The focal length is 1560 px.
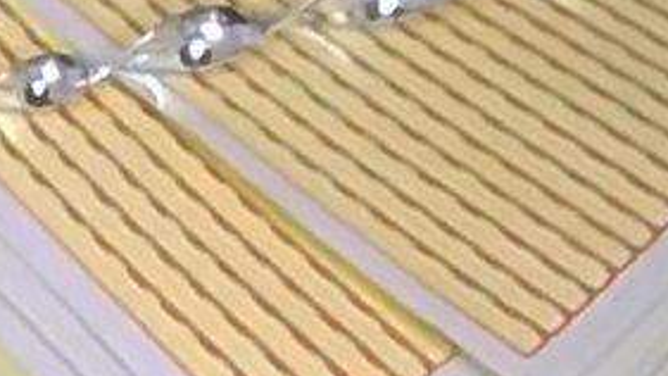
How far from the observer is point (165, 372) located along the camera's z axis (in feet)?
1.18

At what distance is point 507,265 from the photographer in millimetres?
382

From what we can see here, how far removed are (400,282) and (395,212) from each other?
2.2cm

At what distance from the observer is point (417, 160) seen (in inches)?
15.85

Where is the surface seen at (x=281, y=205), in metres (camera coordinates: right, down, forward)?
(-0.013, 0.004, 0.392)

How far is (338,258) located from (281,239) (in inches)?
0.59

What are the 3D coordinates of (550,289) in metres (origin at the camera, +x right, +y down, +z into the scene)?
(0.052, 0.024, 0.378)

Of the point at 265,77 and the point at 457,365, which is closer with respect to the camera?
the point at 457,365

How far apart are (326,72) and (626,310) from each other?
0.10 metres

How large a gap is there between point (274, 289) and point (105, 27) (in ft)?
0.32

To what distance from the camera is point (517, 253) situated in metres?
0.38

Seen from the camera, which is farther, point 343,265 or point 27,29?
point 27,29

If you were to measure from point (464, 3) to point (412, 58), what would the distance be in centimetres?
2.3

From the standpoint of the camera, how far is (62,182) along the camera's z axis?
39.0cm

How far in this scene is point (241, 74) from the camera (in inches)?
16.35

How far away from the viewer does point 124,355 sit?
0.36m

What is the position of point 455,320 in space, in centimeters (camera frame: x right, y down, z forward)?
(2.8, 3.1, 37.2)

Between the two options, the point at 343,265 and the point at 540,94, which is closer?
the point at 343,265

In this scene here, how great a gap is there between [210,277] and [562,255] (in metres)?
0.09

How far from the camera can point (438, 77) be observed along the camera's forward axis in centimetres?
42.2

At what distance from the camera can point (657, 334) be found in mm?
378
